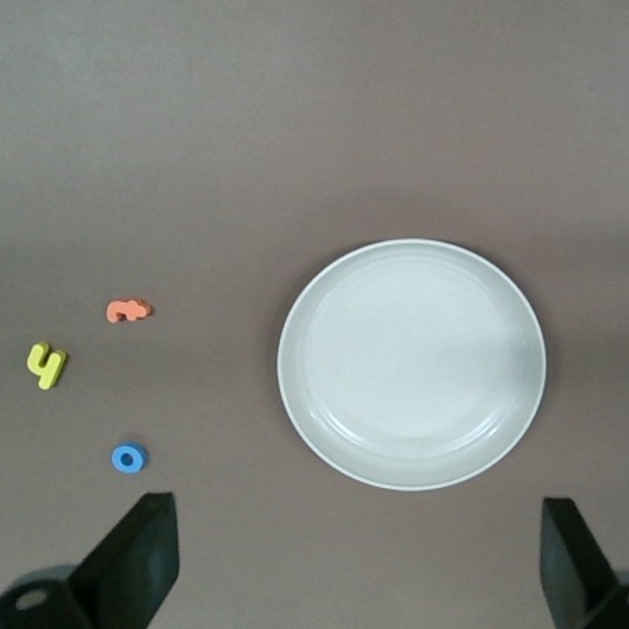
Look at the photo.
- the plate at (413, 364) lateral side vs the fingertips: Right.
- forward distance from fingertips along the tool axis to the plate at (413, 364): 0.313 metres.
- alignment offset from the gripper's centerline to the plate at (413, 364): 0.020 metres right, then 0.037 metres down.
